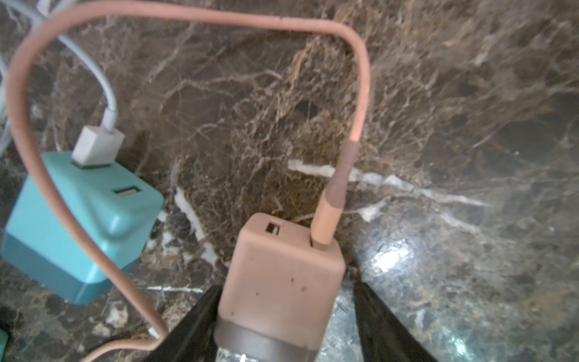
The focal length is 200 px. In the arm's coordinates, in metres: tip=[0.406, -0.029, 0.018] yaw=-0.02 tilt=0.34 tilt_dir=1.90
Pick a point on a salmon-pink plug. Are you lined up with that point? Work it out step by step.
Salmon-pink plug: at (282, 275)
Where the gripper would land: (287, 294)
Error right in the image ≈ 0.001 m
Error up in the image ≈ 0.023 m
Image right, in the arm's axes = (cos(yaw), sin(yaw)) = (cos(-0.02), sin(-0.02)) = (1.000, -0.020)
Image up, in the arm's axes = (-sin(yaw), cos(yaw)) = (0.020, 1.000)
Move = error right · image right + error up · image up = 0.001 · (1.000, -0.020) + 0.023 · (0.020, 1.000) = (0.001, 0.023) m
Goal = tip + move = (0.406, -0.029) + (0.001, 0.023) = (0.407, -0.006) m
Distance to move = √(0.001² + 0.023²) = 0.023 m
Lined up (within 0.02 m)? 0.023 ≥ 0.02, so no
